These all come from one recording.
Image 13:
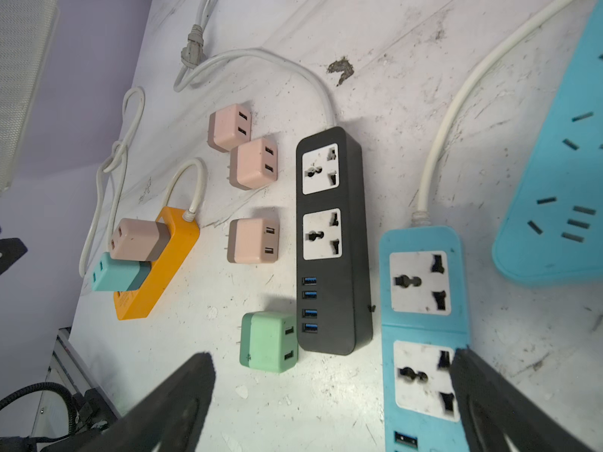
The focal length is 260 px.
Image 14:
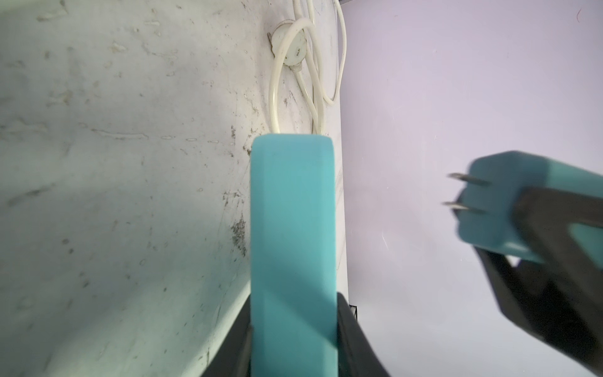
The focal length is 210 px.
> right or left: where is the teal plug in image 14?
right
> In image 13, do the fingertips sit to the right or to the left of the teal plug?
right
